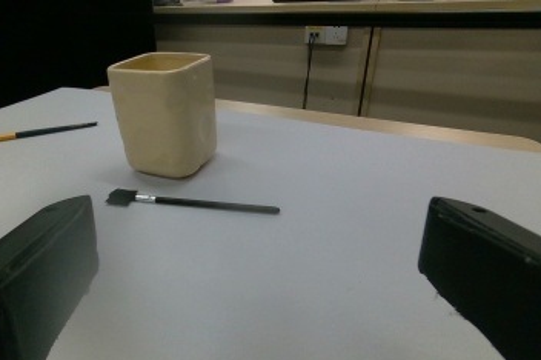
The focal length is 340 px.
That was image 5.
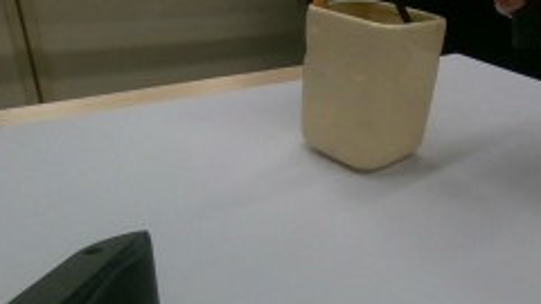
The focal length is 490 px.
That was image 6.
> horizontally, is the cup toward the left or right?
right
